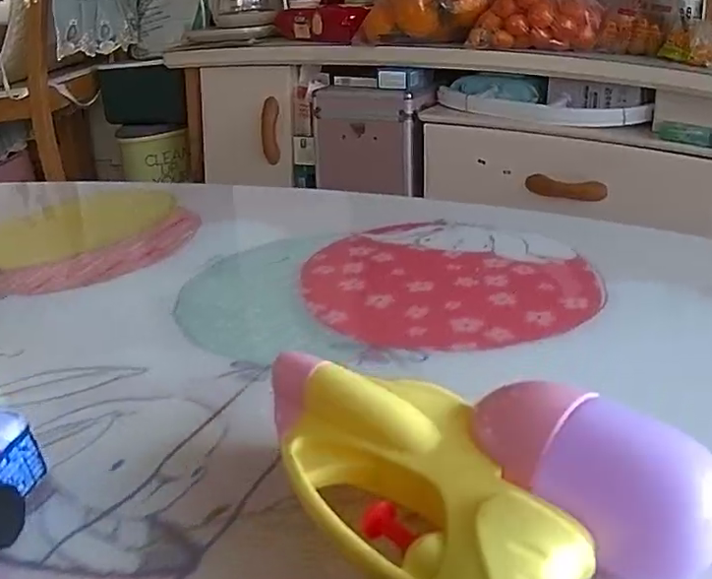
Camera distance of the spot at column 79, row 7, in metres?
Depth: 1.538 m.

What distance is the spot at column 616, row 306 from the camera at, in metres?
It's roughly 0.284 m from the lens.

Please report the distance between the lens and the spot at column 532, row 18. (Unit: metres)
About 1.170 m.

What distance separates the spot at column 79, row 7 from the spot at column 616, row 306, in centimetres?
That's roughly 161.6 cm.

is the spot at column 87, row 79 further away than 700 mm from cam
yes

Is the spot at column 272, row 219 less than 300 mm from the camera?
no

